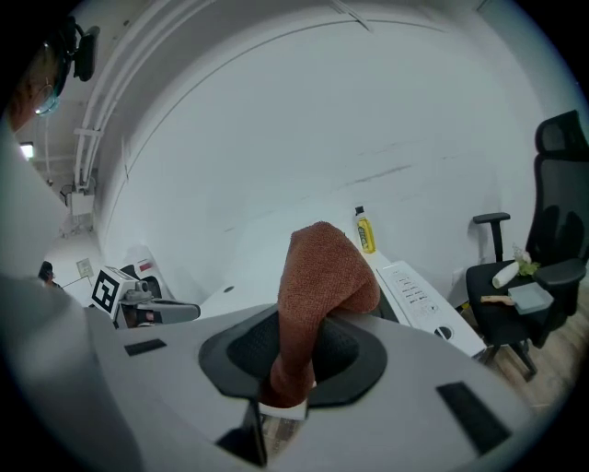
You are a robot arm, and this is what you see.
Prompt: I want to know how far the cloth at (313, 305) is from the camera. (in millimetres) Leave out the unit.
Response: 78

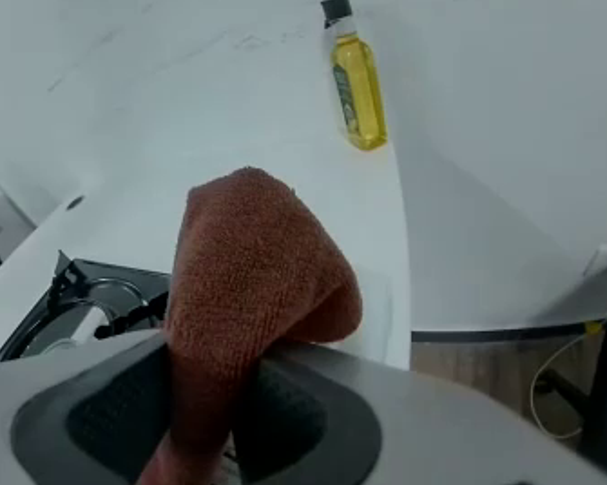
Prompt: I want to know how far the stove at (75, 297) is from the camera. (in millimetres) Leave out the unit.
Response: 187

